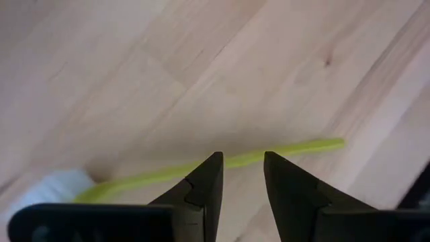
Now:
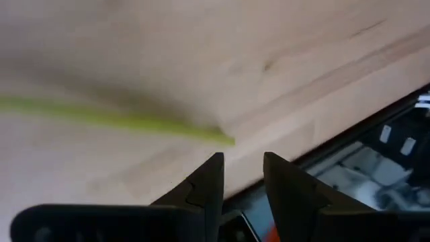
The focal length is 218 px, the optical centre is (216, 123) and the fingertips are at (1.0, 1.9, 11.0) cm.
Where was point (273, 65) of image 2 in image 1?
[333, 56]
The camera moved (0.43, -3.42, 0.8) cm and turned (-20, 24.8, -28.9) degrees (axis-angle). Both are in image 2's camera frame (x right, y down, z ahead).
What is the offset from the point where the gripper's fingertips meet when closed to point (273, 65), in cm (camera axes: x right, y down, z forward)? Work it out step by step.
In image 1: (333, 56)
Lens distortion: small
Corrected for the turn = (333, 56) rotated by (20, -24.8, 28.9) degrees = (274, 26)
Parallax in y = 26 − 65 = -39 px
Pixels from centre = 26 − 123 = -97 px
Depth = (focal length × move down − pixels from centre × move ahead) ÷ parallax = (218 × (-3.42) − (-97) × 0.8) ÷ (-39) = (-745.56 − (-77.6)) ÷ (-39) = -667.96 ÷ (-39) = 17.1 cm
Right of the camera = (x − centre x) × depth ÷ focal length = (273 − 216) × 17.1 ÷ 218 = 4.5 cm
Down from the camera = (y − centre y) × depth ÷ focal length = (65 − 123) × 17.1 ÷ 218 = -4.5 cm
Offset = (right, down, depth) − fingertips = (4.5, -4.5, 17.1) − (1.0, 1.9, 11.0) = (3.5, -6.4, 6.1) cm
Would closing now pinch that exact spot? no
